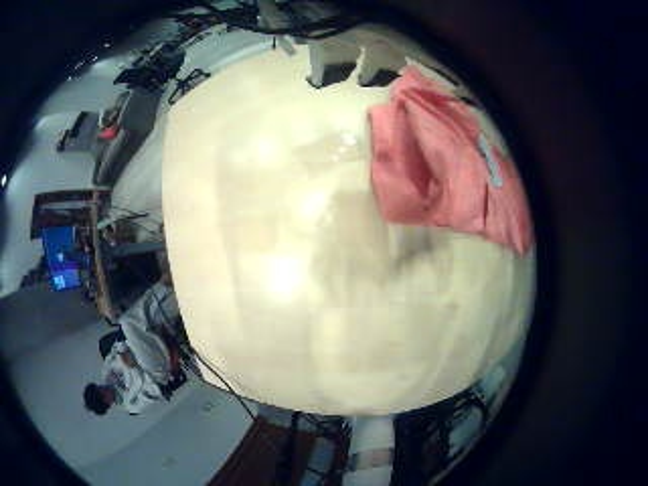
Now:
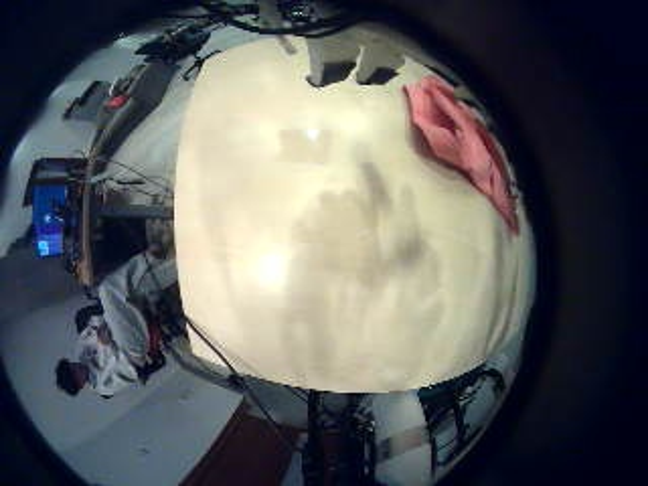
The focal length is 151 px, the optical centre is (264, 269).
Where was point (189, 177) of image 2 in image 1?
[177, 252]
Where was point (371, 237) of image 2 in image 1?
[317, 311]
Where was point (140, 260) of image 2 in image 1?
[155, 291]
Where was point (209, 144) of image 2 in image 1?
[186, 224]
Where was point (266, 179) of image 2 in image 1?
[231, 263]
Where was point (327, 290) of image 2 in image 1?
[286, 346]
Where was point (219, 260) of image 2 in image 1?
[210, 319]
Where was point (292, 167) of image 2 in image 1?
[248, 253]
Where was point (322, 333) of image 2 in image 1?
[290, 373]
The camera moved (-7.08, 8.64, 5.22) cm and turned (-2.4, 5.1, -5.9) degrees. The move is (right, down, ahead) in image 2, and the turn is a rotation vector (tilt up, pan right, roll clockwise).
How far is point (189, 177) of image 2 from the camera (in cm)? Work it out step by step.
In image 1: (177, 252)
Lens distortion: too large to triangulate
Depth ≈ 20.8 cm
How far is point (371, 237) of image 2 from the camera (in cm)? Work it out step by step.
In image 1: (317, 311)
Lens distortion: too large to triangulate
Depth ≈ 14.2 cm
